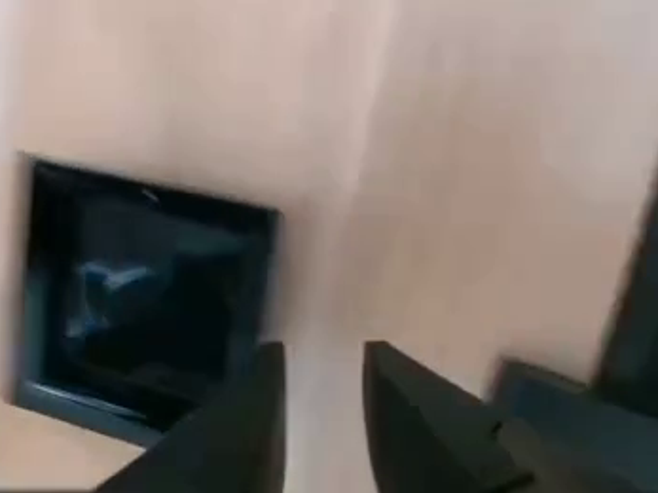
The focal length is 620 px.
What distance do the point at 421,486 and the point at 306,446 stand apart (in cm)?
7.6

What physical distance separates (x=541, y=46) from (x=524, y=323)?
0.06 metres

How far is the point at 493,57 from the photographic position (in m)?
0.13

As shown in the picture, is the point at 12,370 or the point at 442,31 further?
the point at 12,370

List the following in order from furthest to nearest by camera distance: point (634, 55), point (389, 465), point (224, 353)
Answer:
point (224, 353) > point (634, 55) > point (389, 465)

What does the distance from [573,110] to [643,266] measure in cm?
3.4

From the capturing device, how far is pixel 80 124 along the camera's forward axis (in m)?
0.14

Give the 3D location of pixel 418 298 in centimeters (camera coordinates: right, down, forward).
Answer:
(1.9, 1.2, 13.7)

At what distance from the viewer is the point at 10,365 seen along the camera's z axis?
0.16 metres

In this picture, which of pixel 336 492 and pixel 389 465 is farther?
pixel 336 492

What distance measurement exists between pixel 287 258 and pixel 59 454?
0.283 ft

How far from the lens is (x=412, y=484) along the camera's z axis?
0.08 meters

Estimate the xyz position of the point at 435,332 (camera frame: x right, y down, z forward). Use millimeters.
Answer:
(23, 19, 137)

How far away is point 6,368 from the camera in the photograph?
0.522ft

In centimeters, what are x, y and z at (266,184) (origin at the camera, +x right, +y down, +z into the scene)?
(-1.4, -1.4, 13.9)

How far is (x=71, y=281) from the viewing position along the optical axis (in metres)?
0.15

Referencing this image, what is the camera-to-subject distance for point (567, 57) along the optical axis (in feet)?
0.41

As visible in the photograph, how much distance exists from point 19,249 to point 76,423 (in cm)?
4.9

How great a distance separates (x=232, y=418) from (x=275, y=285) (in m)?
0.07

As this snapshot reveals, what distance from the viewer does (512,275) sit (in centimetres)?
13.3

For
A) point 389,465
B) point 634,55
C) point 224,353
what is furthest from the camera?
point 224,353

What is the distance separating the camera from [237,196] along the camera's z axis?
5.51 inches
